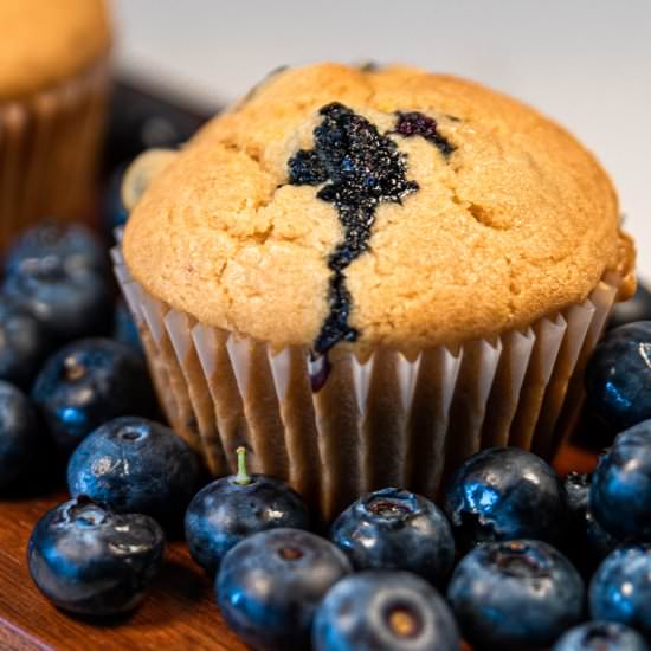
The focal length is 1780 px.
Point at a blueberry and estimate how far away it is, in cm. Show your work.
Location: (94, 558)
Opposite edges: (27, 553), (160, 562)
Apparent span = √((160 − 27)² + (562 − 553)²) = 133 px
True span ≈ 1.6 cm
Depth = focal length × true span ÷ apparent span = 1780 × 1.6 ÷ 133 = 21.4 cm
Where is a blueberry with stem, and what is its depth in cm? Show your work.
Location: (239, 513)
Opposite edges: (186, 537), (291, 489)
Apparent span = √((291 − 186)² + (537 − 489)²) = 115 px
True span ≈ 1.4 cm
Depth = focal length × true span ÷ apparent span = 1780 × 1.4 ÷ 115 = 21.7 cm
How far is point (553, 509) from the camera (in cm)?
21.4
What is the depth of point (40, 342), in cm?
25.9
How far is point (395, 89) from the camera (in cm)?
24.3
